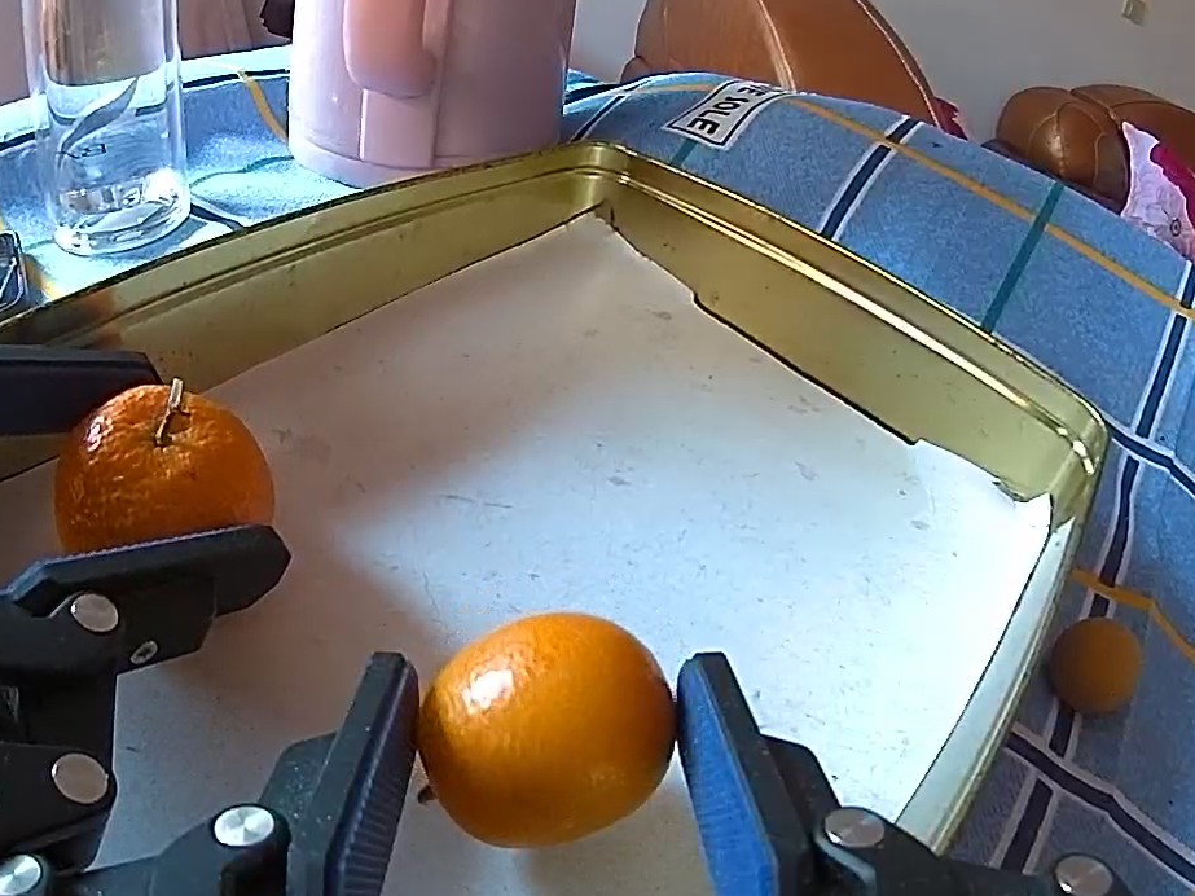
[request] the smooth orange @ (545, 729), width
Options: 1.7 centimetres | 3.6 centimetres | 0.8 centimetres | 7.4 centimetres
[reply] 3.6 centimetres
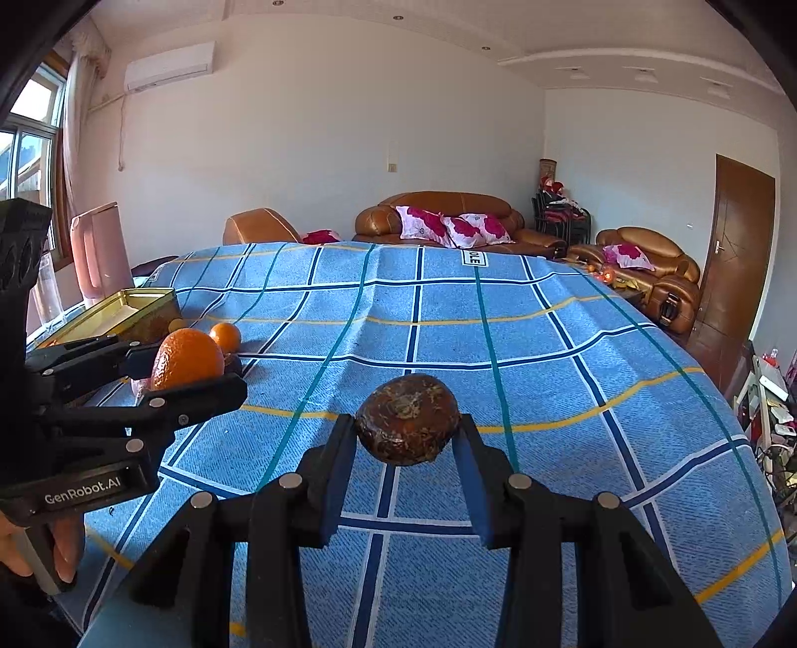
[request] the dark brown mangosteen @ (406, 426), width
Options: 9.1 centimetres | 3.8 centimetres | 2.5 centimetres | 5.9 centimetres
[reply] 3.8 centimetres
